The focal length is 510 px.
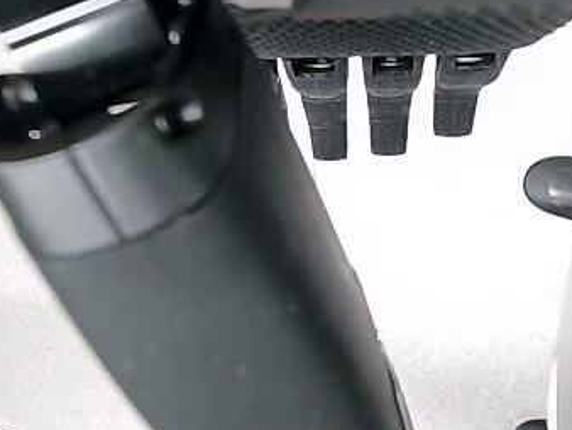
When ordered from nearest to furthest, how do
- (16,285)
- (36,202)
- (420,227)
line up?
(36,202) < (420,227) < (16,285)

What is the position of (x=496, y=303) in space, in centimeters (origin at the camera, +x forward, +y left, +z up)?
(56.4, -23.9, -10.1)

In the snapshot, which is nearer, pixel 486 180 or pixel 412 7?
pixel 412 7

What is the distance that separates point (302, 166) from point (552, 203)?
0.428 metres

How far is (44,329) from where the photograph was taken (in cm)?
77.4

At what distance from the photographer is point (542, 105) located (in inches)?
20.70

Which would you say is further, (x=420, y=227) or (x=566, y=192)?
(x=420, y=227)

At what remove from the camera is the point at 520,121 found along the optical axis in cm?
53.5

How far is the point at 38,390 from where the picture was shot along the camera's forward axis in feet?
2.588

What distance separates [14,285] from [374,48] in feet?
2.749

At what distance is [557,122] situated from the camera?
522 mm

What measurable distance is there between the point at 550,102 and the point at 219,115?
55.5 cm

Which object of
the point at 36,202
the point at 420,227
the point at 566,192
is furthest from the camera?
the point at 420,227

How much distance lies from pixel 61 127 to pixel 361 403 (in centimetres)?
6.1

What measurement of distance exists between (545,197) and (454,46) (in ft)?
1.555

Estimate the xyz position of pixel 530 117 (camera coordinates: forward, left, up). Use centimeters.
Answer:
(53.1, -26.4, 10.6)

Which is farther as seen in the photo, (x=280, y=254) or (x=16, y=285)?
(x=16, y=285)

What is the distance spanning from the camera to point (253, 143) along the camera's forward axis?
65mm

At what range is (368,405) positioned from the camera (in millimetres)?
85

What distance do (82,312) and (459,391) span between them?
607 mm

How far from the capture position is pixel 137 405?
0.241 ft

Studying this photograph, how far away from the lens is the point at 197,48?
0.202 ft

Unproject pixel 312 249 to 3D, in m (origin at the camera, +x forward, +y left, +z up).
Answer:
(0.074, -0.004, -0.005)
